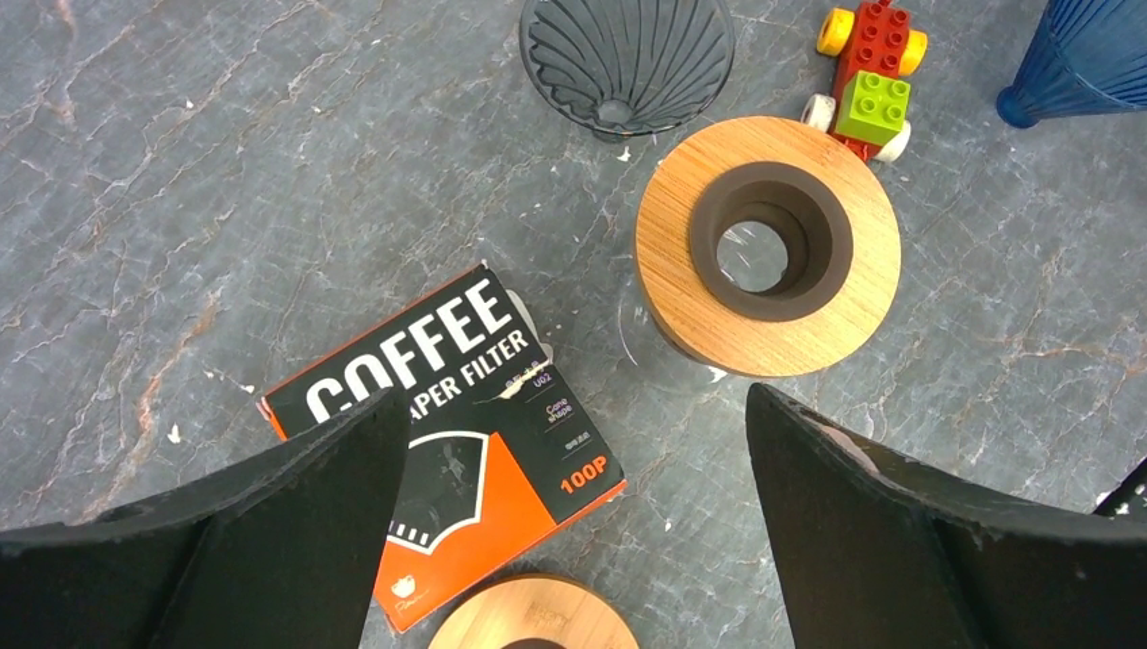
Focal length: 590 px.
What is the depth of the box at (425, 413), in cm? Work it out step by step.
Actual size: about 13.2 cm
Edges: (374, 328), (513, 557)
Apparent size = sqrt((513 - 374)^2 + (557 - 328)^2) = 268 px
Depth = focal length * actual size / apparent size = 590 * 13.2 / 268 = 29.1 cm
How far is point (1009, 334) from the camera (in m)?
0.365
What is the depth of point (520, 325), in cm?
29.1
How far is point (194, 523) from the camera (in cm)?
6.9
